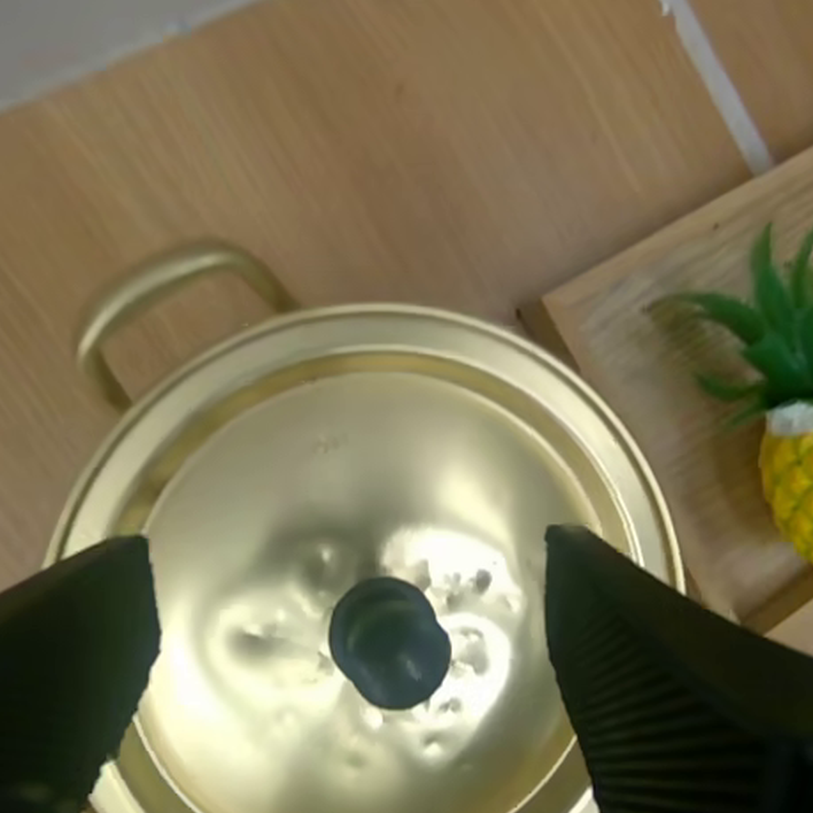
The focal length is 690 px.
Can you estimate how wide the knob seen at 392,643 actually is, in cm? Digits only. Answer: 3
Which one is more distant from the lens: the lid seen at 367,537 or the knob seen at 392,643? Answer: lid
